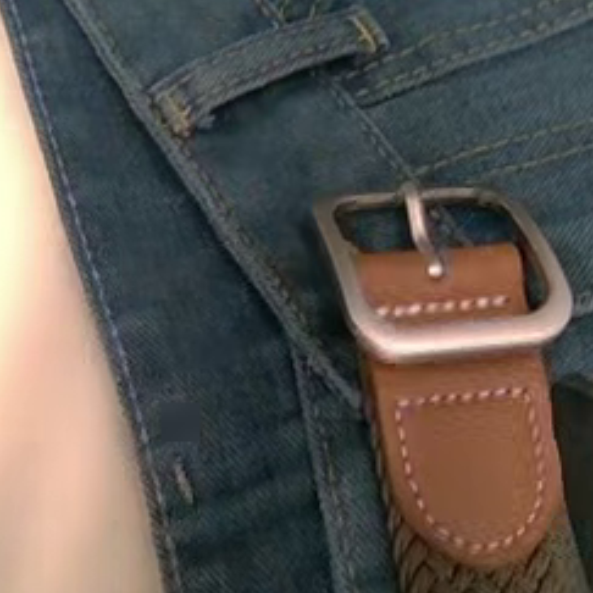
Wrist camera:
Looking through the camera, the silver buckle is about 151 millimetres away.
Width-wise, the silver buckle comes in at 36 millimetres.
